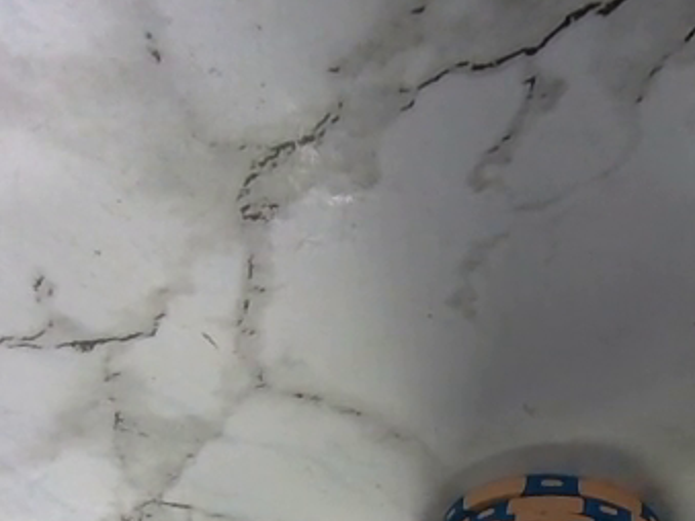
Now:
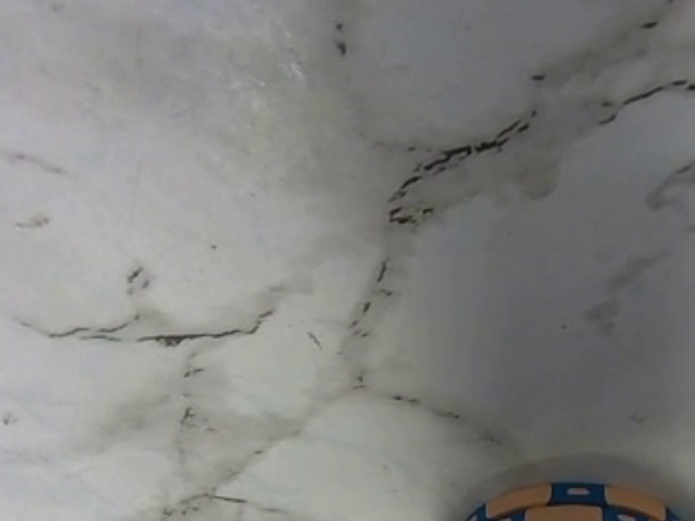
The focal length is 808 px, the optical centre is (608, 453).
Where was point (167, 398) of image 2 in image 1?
[96, 404]
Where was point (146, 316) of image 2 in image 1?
[58, 323]
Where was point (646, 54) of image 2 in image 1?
[424, 39]
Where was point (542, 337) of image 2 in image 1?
[413, 327]
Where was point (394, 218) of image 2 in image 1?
[246, 215]
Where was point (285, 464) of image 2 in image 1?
[217, 467]
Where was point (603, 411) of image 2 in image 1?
[494, 402]
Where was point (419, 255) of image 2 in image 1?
[278, 250]
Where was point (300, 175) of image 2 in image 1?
[153, 179]
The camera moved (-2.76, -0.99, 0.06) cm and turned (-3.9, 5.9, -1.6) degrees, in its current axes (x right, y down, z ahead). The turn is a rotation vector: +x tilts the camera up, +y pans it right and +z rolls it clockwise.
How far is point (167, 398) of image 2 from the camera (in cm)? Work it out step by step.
Same point in image 1: (96, 404)
Lens distortion: too large to triangulate
Estimated depth ≈ 10.9 cm
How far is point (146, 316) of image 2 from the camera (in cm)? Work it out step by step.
Same point in image 1: (58, 323)
Lens distortion: too large to triangulate
Estimated depth ≈ 9.6 cm
